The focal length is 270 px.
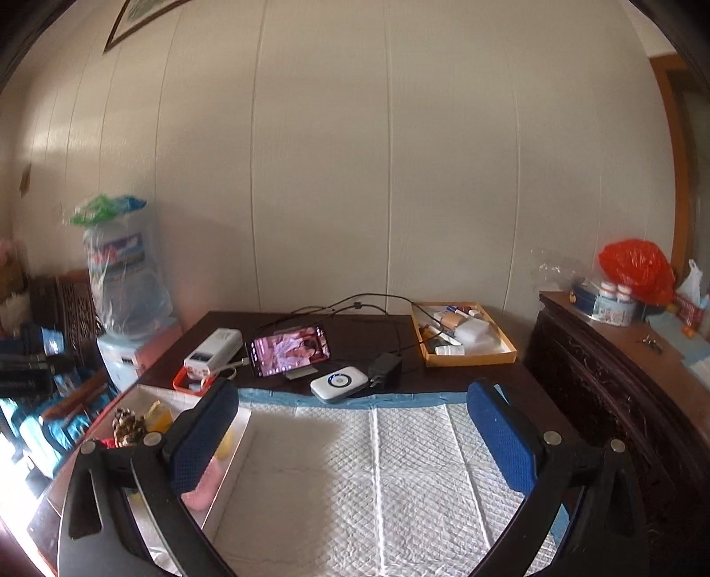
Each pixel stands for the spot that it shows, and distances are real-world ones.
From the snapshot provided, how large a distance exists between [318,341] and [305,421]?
0.178 m

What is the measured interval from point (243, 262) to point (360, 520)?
746 mm

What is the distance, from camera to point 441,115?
60.5 cm

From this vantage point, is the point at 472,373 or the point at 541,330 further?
the point at 541,330

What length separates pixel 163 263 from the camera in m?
0.800

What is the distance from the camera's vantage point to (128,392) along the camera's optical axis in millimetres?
398

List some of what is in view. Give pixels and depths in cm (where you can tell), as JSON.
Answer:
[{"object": "dark cabinet", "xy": [621, 377]}, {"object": "tray", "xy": [235, 448]}, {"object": "orange-rimmed box", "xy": [464, 333], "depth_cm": 58.3}, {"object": "white quilted mat", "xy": [377, 480], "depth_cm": 29.2}]

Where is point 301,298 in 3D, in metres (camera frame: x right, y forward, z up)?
(-0.154, 0.819, 0.006)

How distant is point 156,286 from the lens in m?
0.721

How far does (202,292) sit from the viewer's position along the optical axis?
0.831 metres

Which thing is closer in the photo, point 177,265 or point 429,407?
point 429,407

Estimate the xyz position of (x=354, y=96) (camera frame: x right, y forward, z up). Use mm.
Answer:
(5, 603, 561)

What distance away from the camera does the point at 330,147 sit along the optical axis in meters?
0.661

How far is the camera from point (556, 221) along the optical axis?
2.218 ft

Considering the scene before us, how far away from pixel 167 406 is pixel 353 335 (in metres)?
0.452

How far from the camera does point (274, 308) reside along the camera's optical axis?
2.740 feet

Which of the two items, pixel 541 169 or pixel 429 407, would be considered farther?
pixel 541 169

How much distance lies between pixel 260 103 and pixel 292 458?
86.1 centimetres
